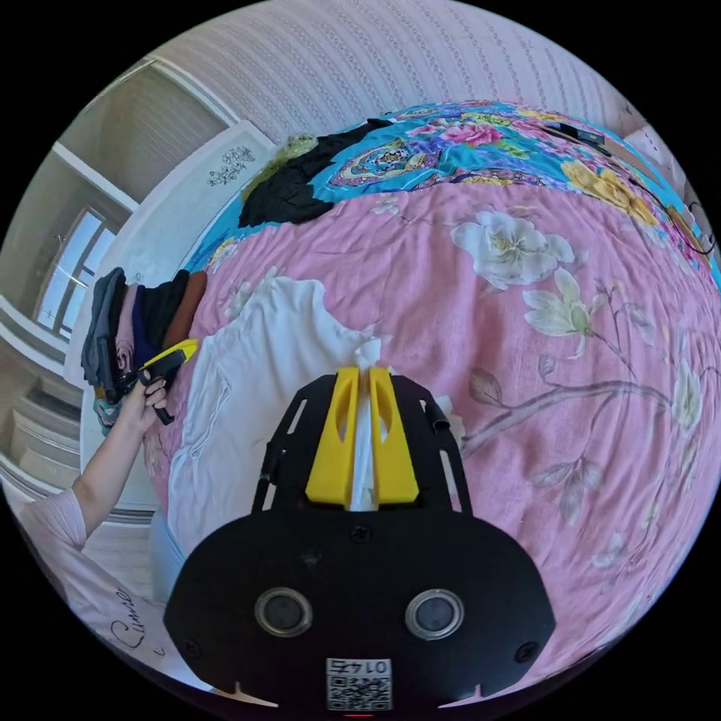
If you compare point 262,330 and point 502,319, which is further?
point 262,330

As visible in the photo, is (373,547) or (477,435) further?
(477,435)

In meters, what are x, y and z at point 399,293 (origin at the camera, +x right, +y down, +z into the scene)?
(0.035, -0.066, 0.174)

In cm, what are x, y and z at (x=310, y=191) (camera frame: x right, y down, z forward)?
(-11.4, -41.3, 38.0)

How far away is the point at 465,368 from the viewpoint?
0.135 m

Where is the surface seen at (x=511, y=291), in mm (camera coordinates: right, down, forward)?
(114, -59, 128)

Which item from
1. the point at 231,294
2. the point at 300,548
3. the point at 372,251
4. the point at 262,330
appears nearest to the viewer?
the point at 300,548

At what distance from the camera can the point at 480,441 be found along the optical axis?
11.7 cm

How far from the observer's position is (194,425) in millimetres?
274

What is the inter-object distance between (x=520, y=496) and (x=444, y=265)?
18.1cm

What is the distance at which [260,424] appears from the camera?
0.708ft

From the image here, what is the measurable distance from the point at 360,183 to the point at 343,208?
0.321ft

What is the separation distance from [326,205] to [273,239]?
12.7 cm

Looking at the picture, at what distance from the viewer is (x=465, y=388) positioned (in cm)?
13.1

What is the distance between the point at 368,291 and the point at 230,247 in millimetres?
540

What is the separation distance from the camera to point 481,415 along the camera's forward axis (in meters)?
0.121

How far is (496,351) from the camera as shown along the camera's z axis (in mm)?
123

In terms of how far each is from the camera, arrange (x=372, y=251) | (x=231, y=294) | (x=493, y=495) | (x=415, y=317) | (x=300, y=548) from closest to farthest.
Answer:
(x=300, y=548) → (x=493, y=495) → (x=415, y=317) → (x=372, y=251) → (x=231, y=294)

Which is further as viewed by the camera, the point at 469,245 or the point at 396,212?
the point at 396,212

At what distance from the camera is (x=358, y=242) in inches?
8.73

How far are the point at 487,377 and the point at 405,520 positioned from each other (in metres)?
0.112

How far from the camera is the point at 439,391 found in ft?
0.458

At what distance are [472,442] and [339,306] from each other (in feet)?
0.543
